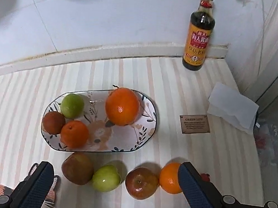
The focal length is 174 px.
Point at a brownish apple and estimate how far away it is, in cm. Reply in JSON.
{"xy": [77, 168], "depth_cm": 31.2}
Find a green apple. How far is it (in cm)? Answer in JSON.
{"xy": [72, 105], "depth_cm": 38.4}
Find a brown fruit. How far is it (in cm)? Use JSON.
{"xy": [53, 122], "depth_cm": 36.7}
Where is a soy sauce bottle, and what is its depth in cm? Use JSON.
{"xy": [199, 36], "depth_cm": 34.9}
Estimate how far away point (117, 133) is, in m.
0.390
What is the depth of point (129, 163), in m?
0.363
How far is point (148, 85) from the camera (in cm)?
44.9
